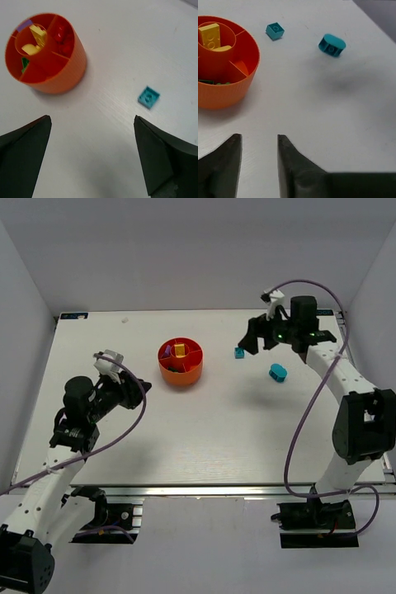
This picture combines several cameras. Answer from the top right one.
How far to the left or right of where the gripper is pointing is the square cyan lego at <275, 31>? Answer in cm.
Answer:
Should be 2.2 cm right.
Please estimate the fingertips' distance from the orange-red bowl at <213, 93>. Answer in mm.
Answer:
Distance is 202 mm.
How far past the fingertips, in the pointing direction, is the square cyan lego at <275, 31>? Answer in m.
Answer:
0.406 m or so.
